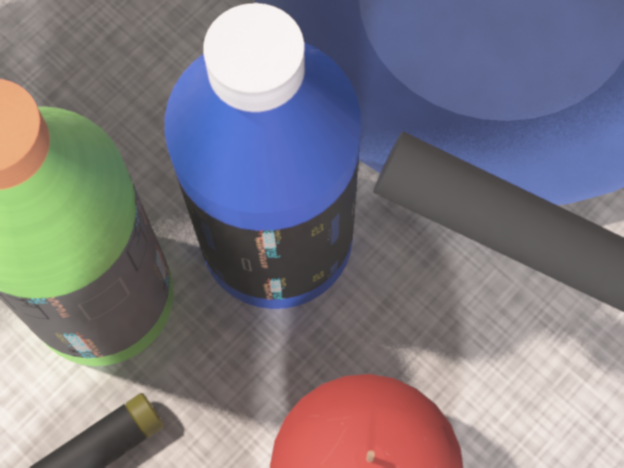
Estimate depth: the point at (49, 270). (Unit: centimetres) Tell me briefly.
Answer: Looks like 35.6 cm.
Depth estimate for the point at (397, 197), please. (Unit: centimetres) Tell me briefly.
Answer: Close to 35.1 cm.
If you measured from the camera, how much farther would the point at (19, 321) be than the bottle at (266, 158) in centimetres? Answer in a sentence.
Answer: The point at (19, 321) is farther by 12.4 cm.
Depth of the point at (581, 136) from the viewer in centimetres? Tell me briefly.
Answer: Approximately 49.5 cm.
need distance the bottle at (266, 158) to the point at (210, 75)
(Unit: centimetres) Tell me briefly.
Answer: About 3.6 cm, straight-line.
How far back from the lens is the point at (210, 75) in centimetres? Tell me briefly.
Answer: 33.4 cm or so.
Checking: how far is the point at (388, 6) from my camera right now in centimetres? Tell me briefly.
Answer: 52.5 cm or so.
